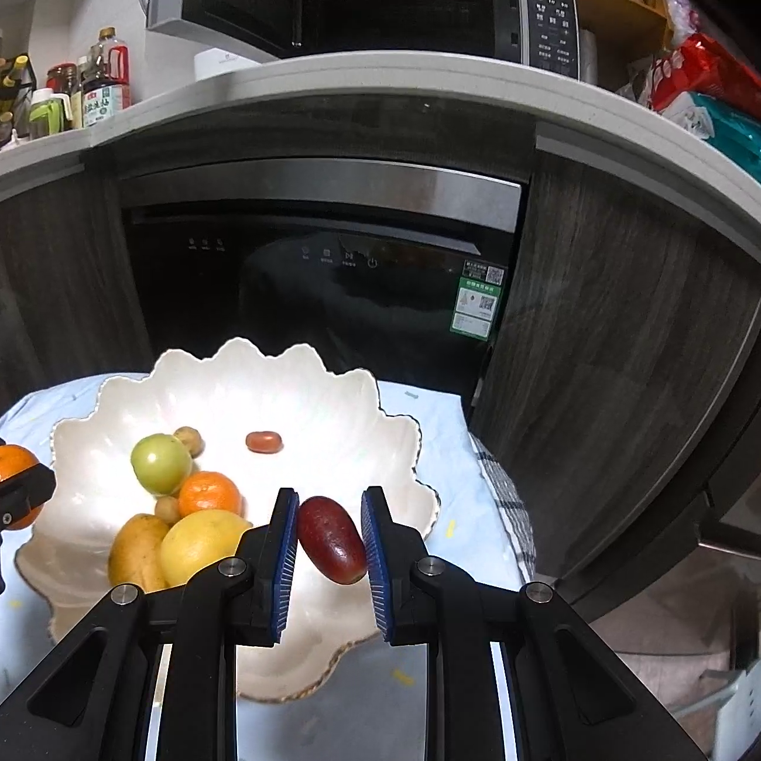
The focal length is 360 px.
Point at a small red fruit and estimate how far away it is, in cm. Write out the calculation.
Position in the image: (263, 441)
Endpoints: (245, 442), (283, 442)
Span in pixels = 283 - 245 = 38 px
Actual span ≈ 3.2 cm
Distance = focal length * actual span / span in pixels = 360 * 3.2 / 38 = 30.3 cm
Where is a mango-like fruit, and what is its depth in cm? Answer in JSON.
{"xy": [136, 551], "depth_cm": 18.8}
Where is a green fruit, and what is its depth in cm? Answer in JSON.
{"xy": [160, 462], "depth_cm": 23.8}
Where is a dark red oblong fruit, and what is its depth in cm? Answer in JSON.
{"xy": [331, 540], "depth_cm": 10.9}
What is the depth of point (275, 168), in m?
0.34
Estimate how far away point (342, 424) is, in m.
0.28
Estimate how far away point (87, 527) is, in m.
0.22
